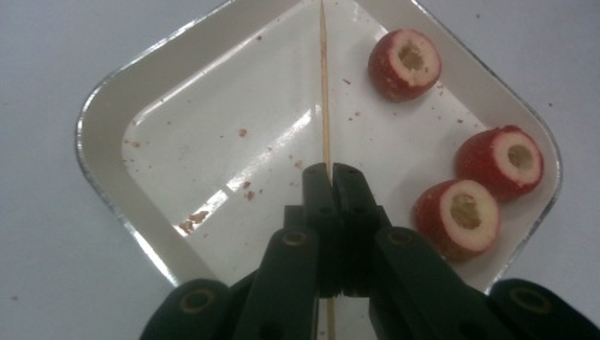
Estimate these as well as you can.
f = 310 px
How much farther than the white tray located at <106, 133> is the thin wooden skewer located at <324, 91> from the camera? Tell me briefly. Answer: 2.5 cm.
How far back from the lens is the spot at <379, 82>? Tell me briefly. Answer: It's roughly 13.2 cm from the lens.
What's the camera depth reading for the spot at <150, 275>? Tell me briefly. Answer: 11.3 cm from the camera.
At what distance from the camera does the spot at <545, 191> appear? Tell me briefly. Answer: That's 12.5 cm.
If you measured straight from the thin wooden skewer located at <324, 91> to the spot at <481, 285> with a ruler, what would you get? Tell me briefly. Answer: About 9.9 cm.
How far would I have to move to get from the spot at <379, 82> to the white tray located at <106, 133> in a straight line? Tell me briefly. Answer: They're about 11.1 cm apart.
